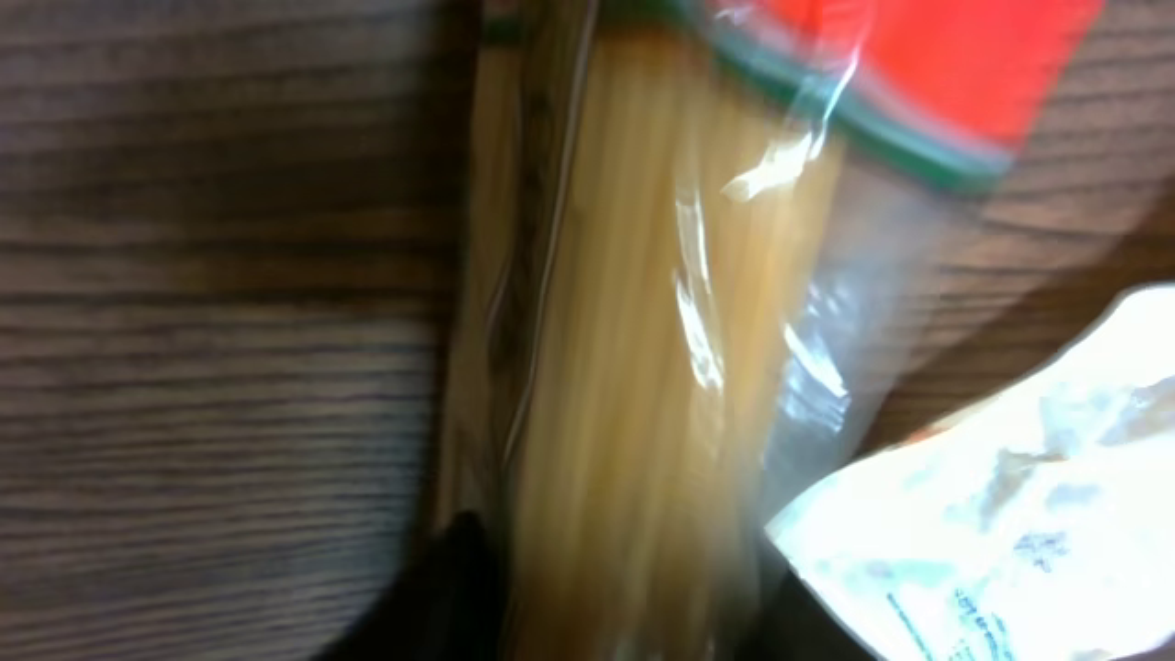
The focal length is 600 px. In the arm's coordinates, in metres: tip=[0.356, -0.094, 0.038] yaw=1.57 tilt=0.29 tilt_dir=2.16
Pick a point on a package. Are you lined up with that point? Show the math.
Package: at (981, 544)
Going straight down, the gripper lands at: (538, 419)
Error right in the image ≈ 0.120 m
Error up in the image ≈ -0.042 m
Image right, in the arm's axes = (cos(yaw), sin(yaw)) = (cos(1.57), sin(1.57)) = (0.001, 1.000)
Image up, in the arm's axes = (-sin(yaw), cos(yaw)) = (-1.000, 0.001)
Move = error right * image right + error up * image up = 0.120 * (0.001, 1.000) + (-0.042) * (-1.000, 0.001) = (0.042, 0.120) m
Goal = tip + move = (0.356, -0.094) + (0.042, 0.120) = (0.398, 0.026) m
Distance to move = sqrt(0.042^2 + 0.120^2) = 0.127 m
Lined up (within 0.02 m)? 0.127 >= 0.02, so no
